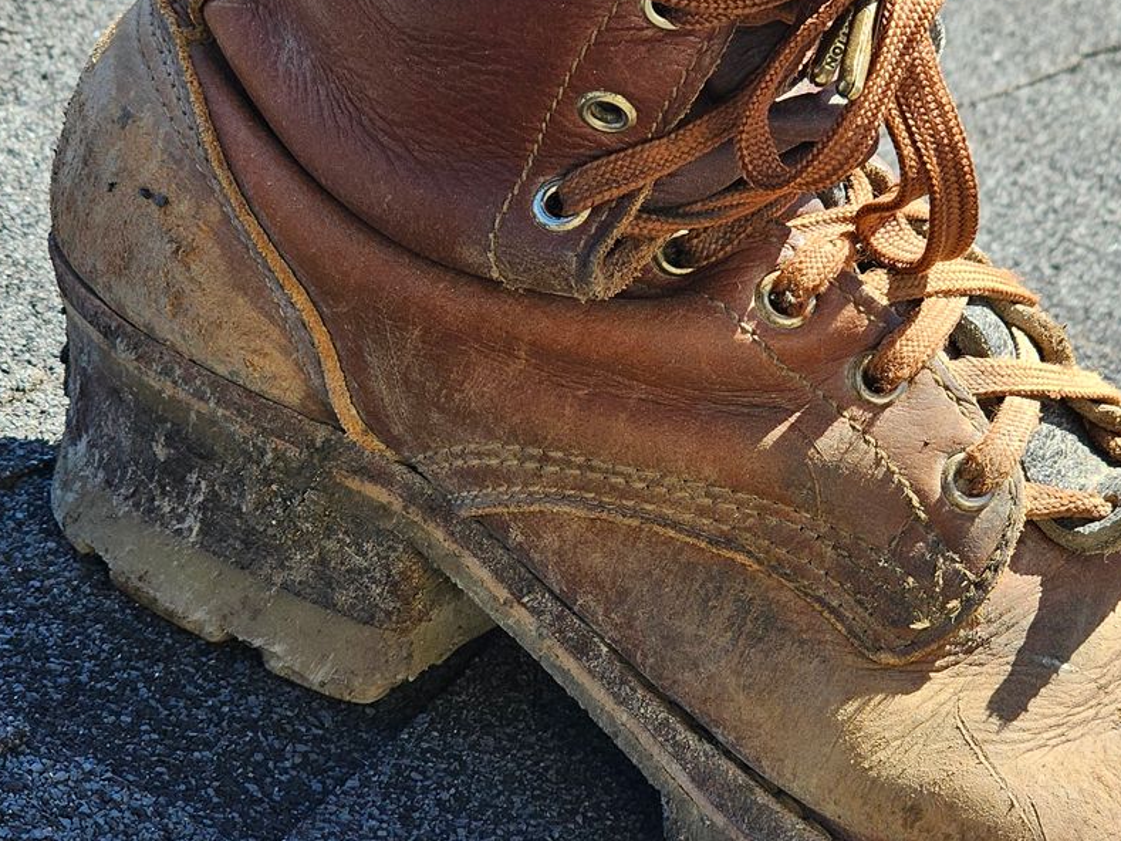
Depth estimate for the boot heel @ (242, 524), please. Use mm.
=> Judging by eye, the boot heel @ (242, 524) is 540 millimeters from the camera.
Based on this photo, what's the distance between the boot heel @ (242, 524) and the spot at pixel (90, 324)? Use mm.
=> A straight line from the boot heel @ (242, 524) to the spot at pixel (90, 324) would be 45 millimeters long.
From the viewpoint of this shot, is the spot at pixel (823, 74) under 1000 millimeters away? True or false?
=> true
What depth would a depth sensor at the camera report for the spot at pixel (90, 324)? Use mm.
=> The spot at pixel (90, 324) appears at a camera distance of 540 millimeters.
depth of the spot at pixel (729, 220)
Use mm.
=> The distance from the camera to the spot at pixel (729, 220) is 492 millimeters.
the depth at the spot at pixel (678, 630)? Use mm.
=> In this image, the depth of the spot at pixel (678, 630) is roughly 511 millimeters.
